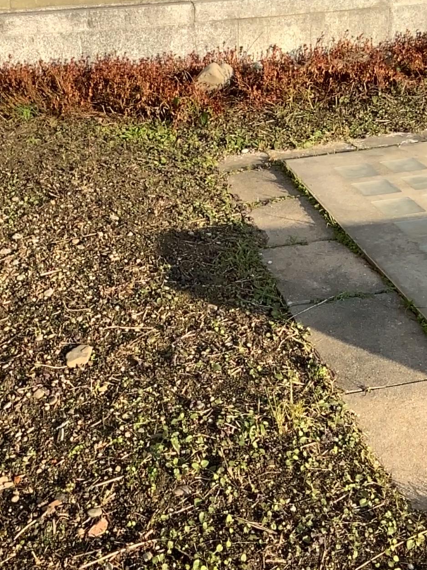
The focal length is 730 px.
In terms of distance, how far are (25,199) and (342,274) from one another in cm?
164

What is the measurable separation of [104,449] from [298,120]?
3.21 metres

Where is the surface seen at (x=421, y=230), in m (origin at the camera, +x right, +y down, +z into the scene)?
(0.87, -0.23, 3.08)

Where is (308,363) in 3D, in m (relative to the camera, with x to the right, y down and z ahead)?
(0.30, 0.25, 2.32)

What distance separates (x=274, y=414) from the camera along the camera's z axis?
207 centimetres

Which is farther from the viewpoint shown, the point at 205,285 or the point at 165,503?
the point at 205,285

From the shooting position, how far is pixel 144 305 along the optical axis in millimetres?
2628

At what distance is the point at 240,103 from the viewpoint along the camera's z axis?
480 centimetres

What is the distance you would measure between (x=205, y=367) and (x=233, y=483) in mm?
519

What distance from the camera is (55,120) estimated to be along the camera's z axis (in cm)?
471

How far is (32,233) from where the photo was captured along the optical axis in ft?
10.4

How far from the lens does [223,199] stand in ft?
11.7

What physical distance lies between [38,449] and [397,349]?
3.79ft

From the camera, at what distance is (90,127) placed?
4.61 metres

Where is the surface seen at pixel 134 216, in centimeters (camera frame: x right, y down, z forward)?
(-37, -32, 336)

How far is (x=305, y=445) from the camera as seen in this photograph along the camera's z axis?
197 centimetres

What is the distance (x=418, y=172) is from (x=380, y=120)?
3.34 ft

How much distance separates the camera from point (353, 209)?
3353 millimetres

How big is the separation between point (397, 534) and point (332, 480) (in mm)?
210
